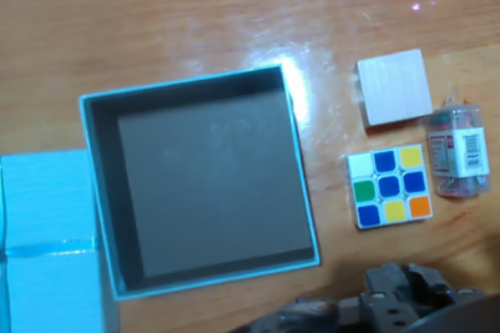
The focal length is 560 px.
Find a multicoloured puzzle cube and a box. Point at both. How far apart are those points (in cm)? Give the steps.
Multicoloured puzzle cube: at (388, 177), depth ≈ 41.2 cm
Box: at (9, 287), depth ≈ 43.3 cm
Gap across the image ≈ 29.9 cm
Depth gap = 43.3 − 41.2 = 2.1 cm
Total distance = √(gap across the image² + depth gap²) = √(29.9² + 2.1²) = 30.0 cm
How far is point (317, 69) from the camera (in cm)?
46.9
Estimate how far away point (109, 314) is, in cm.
44.6
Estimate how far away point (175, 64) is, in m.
0.469
